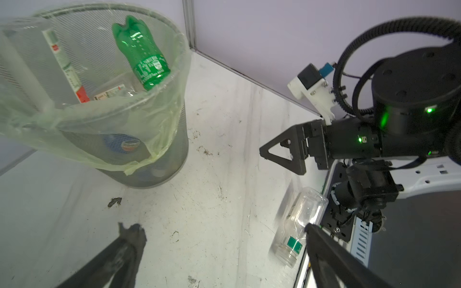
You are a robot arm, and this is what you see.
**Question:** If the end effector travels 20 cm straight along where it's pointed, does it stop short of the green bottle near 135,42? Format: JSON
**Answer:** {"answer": true}

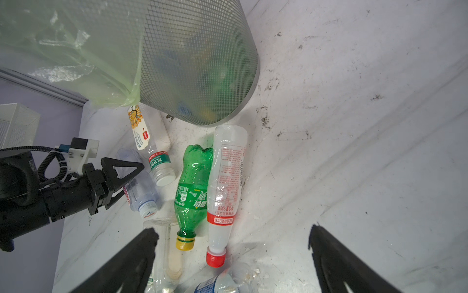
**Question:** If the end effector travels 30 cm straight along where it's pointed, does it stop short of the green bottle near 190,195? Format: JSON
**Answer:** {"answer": false}

